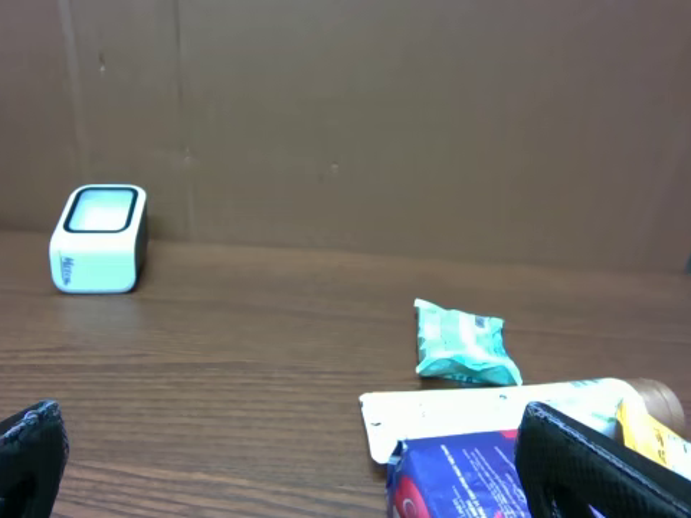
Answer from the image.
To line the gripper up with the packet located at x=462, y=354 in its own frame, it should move 14 cm to the right and 16 cm down.
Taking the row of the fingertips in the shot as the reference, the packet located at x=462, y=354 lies above it.
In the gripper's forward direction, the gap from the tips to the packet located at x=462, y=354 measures 24 cm.
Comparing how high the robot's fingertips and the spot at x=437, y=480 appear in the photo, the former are higher.
